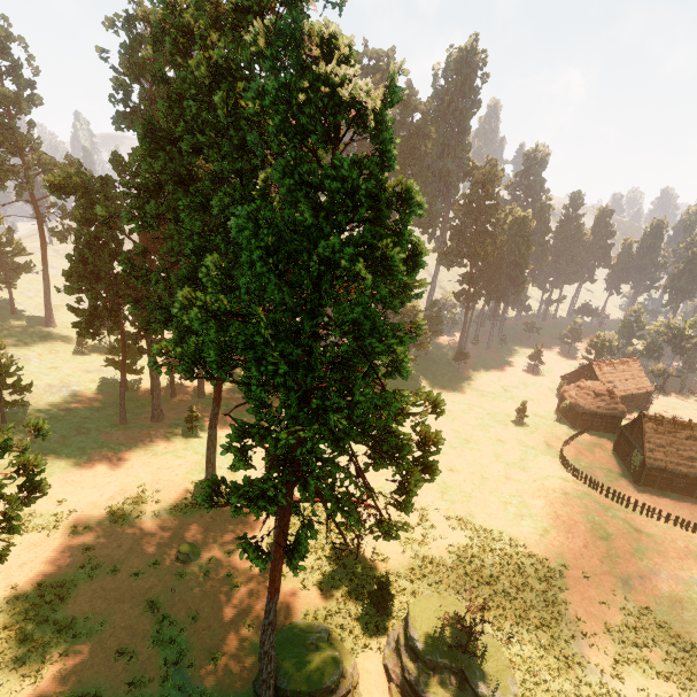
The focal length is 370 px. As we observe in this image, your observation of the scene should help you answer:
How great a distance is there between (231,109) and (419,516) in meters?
34.0

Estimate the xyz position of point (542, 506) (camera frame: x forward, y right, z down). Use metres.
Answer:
(36.88, 19.75, 16.13)

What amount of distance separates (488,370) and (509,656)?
5629cm

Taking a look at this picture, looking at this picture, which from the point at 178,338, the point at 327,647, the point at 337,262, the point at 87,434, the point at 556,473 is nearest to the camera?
the point at 337,262

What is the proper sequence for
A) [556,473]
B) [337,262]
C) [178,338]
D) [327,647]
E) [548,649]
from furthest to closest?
1. [556,473]
2. [548,649]
3. [327,647]
4. [178,338]
5. [337,262]

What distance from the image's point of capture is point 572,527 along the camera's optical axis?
33.8 metres

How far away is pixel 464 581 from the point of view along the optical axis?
28037mm

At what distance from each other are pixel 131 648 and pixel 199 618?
376cm

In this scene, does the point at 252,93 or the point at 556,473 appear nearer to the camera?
the point at 252,93

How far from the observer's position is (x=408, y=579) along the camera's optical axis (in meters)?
27.8

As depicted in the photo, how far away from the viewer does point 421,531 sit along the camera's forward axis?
107 feet

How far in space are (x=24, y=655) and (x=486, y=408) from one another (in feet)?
184

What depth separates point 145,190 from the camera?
74.6 ft

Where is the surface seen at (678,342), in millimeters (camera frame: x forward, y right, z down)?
(76591, 69453, -1150)

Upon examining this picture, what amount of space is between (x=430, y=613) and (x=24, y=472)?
22.4m

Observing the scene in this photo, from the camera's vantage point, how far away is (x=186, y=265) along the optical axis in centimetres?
2249

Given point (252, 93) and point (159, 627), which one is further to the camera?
point (159, 627)

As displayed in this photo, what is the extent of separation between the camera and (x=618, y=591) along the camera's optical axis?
28.0m

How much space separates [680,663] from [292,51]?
127ft

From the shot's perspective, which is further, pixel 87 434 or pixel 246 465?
pixel 87 434

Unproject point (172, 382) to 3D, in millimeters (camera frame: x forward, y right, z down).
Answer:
(50250, -23880, 4734)

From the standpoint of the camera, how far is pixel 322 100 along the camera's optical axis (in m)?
10.5

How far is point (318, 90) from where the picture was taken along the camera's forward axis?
34.6 ft
